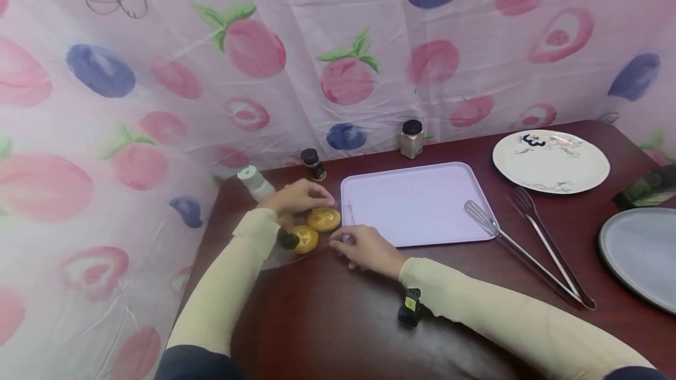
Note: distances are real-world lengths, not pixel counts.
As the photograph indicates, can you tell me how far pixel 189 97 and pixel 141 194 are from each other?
242mm

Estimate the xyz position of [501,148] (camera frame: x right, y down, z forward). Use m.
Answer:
(0.393, -0.105, 0.586)

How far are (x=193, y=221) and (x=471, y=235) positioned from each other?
0.63m

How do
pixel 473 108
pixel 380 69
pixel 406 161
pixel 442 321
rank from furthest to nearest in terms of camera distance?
1. pixel 406 161
2. pixel 473 108
3. pixel 380 69
4. pixel 442 321

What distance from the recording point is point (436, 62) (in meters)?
0.47

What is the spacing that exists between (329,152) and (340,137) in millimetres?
65

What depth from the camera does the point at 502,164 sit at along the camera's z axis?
21.88 inches

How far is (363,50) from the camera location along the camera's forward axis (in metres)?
0.45

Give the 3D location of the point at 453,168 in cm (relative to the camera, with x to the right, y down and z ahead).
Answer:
(27.3, -5.3, 57.0)

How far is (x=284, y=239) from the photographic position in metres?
0.45

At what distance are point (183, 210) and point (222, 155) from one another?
0.19 meters

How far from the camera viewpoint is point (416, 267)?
36.5cm

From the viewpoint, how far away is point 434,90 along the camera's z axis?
52.5 centimetres

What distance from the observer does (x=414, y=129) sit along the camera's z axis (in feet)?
1.93

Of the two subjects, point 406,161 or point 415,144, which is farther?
point 406,161

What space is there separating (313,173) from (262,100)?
22.3 cm

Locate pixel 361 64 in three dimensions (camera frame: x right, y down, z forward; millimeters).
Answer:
(55, -259, 472)

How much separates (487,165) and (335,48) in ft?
1.53

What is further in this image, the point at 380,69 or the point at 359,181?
the point at 359,181

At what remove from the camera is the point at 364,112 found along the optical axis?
1.877 feet

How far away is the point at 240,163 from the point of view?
0.71 meters

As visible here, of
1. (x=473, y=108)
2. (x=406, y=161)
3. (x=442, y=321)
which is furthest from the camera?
(x=406, y=161)
